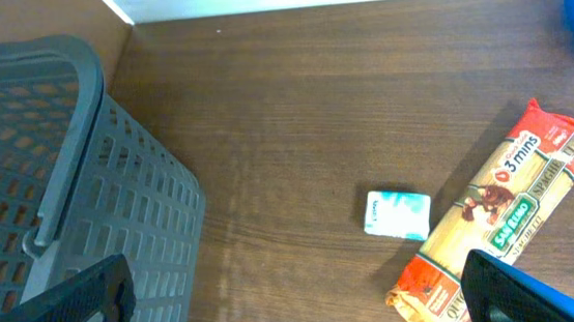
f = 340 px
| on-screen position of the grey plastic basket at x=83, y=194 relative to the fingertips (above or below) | Above. |
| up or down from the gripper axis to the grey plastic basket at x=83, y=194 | Down. |
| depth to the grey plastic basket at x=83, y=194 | 250 mm. |
